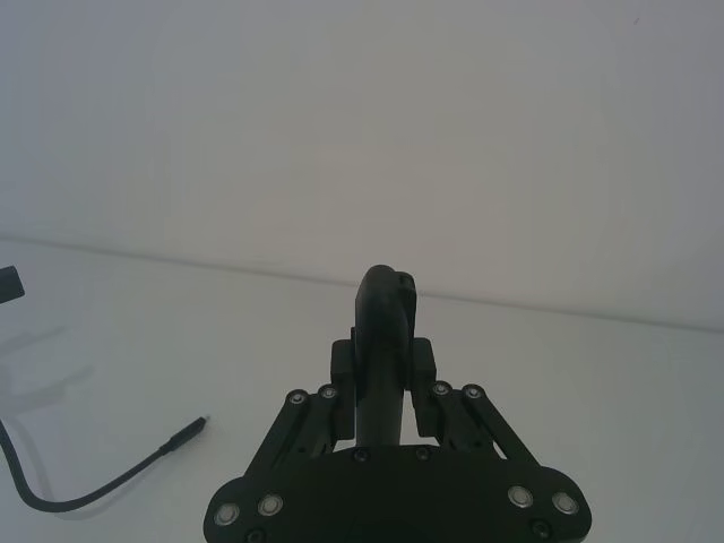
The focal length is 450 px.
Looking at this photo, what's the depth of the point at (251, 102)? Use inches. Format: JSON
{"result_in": 19.3}

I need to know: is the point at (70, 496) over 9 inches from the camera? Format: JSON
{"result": true}

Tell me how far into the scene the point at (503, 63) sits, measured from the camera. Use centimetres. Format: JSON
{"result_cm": 42.4}

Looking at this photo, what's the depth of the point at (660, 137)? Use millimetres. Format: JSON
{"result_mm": 427}

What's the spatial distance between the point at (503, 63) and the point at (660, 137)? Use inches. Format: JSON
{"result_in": 6.6}

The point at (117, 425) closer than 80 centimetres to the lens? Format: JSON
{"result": true}

